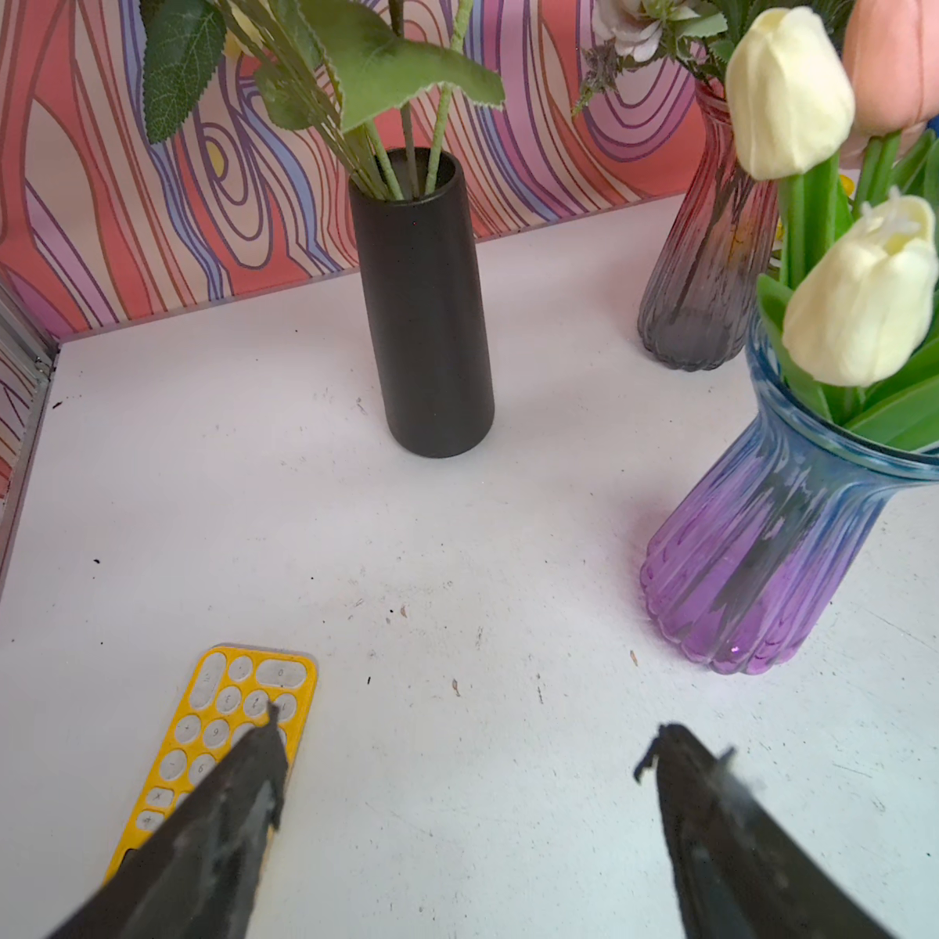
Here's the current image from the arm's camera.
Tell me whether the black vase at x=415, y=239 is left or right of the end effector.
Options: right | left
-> left
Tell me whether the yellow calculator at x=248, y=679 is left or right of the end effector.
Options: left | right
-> left
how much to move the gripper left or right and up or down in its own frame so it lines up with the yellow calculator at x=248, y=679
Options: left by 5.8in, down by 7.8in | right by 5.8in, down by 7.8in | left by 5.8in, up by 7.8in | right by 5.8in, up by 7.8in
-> left by 5.8in, down by 7.8in
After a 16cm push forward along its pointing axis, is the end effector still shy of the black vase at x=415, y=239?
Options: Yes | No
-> Yes
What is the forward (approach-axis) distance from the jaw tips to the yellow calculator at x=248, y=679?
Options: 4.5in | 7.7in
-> 7.7in
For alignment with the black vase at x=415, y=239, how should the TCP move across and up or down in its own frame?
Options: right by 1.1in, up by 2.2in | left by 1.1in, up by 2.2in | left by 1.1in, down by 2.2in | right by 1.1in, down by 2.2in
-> left by 1.1in, up by 2.2in
